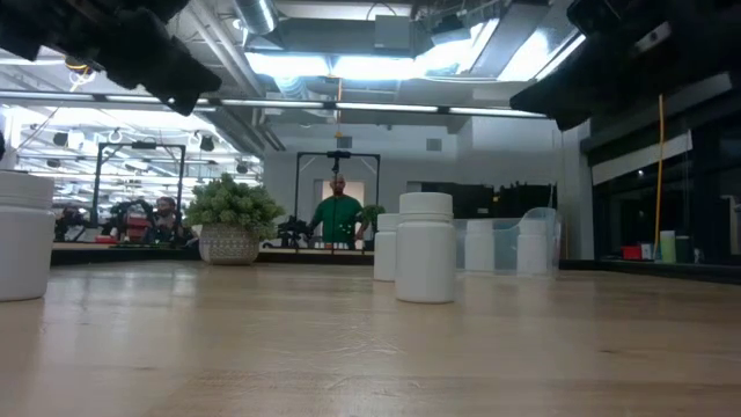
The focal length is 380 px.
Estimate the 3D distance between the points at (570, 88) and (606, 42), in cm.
5.9
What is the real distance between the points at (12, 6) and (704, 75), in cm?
60.3
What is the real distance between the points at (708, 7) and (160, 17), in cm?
52.2
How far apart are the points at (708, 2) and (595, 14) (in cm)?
10.0
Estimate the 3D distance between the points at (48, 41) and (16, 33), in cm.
6.2
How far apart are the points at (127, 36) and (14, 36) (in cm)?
14.4
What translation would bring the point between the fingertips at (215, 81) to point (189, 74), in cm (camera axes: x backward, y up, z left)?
0.8, 0.3, 2.0
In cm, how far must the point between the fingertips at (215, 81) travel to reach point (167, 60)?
4.2
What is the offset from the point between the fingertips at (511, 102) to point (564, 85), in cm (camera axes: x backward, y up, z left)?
1.5, 1.1, -4.0
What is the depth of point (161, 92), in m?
0.35
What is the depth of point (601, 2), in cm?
32.3
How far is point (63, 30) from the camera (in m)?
0.28
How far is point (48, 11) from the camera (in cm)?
25.3
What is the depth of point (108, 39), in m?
0.30
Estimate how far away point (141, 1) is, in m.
0.34
